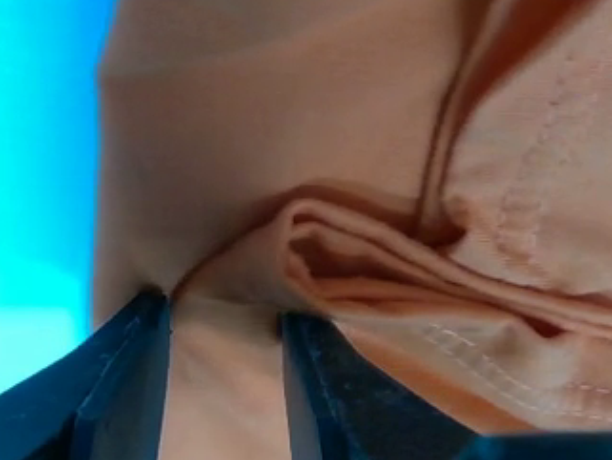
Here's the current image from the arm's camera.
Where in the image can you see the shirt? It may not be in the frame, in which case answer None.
(361,8)
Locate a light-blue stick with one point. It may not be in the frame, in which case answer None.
None
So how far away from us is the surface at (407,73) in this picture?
4.2 inches
